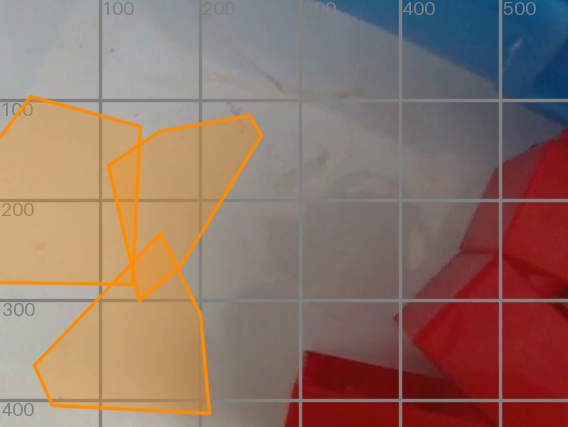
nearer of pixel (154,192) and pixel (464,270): pixel (464,270)
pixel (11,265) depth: 5.1 in
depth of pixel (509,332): 3.6 in
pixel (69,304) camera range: 5.0 in
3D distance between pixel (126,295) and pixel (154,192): 0.9 in
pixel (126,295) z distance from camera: 5.0 in
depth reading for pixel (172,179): 5.0 in
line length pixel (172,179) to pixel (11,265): 1.5 in
